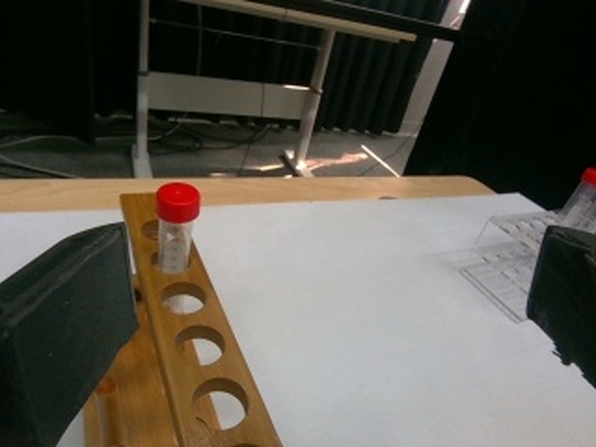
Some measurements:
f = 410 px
Of point [507, 62] and the wooden rack at [194, 352], the camera is farther from point [507, 62].
Between point [73, 125] and point [423, 311], the greater distance from the camera belongs to point [73, 125].
distance from point [507, 62] to the wooden rack at [194, 352] is roughly 147.9 cm
